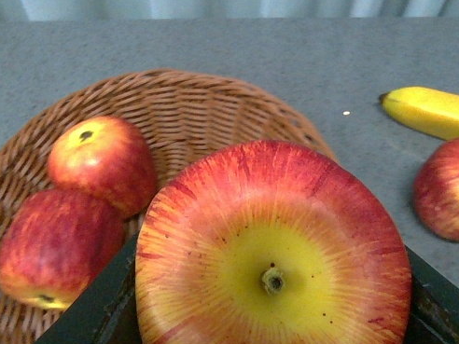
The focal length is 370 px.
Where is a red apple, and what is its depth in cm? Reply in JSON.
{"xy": [103, 158], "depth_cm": 23.1}
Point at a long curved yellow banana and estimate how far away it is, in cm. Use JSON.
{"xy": [444, 115], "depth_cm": 32.8}
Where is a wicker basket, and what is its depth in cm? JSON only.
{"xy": [189, 115], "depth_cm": 30.7}
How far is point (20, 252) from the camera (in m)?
0.192
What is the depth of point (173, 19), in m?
0.476
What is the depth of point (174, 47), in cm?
43.6
